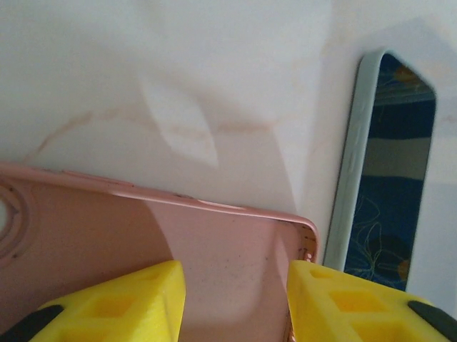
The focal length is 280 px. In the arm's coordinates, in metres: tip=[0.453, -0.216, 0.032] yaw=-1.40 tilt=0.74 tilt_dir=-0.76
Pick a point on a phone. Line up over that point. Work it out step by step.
Phone: at (373, 224)
Spot straight below the gripper: (217, 266)
Error right in the image: about 0.090 m
Error up in the image: about 0.005 m
Image right, in the arm's axes = (cos(yaw), sin(yaw)) = (cos(-1.40), sin(-1.40)) = (0.170, -0.985)
Image up, in the arm's axes = (-sin(yaw), cos(yaw)) = (0.985, 0.170)
Move = error right * image right + error up * image up = 0.090 * (0.170, -0.985) + 0.005 * (0.985, 0.170) = (0.020, -0.088) m
New position = tip + move = (0.453, -0.216) + (0.020, -0.088) = (0.473, -0.304) m
Length of the move = sqrt(0.020^2 + (-0.088)^2) = 0.090 m
Already lined up (within 0.02 m)? 0.090 >= 0.02, so no
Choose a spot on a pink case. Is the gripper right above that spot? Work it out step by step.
Pink case: at (78, 231)
Spot straight below the gripper: (217, 266)
Error right in the image: about -0.044 m
Error up in the image: about 0.020 m
Image right, in the arm's axes = (cos(yaw), sin(yaw)) = (cos(-1.40), sin(-1.40)) = (0.170, -0.985)
Image up, in the arm's axes = (-sin(yaw), cos(yaw)) = (0.985, 0.170)
Move = error right * image right + error up * image up = -0.044 * (0.170, -0.985) + 0.020 * (0.985, 0.170) = (0.012, 0.047) m
New position = tip + move = (0.453, -0.216) + (0.012, 0.047) = (0.465, -0.169) m
Length of the move = sqrt(0.012^2 + 0.047^2) = 0.049 m
Lined up (within 0.02 m)? 0.049 >= 0.02, so no
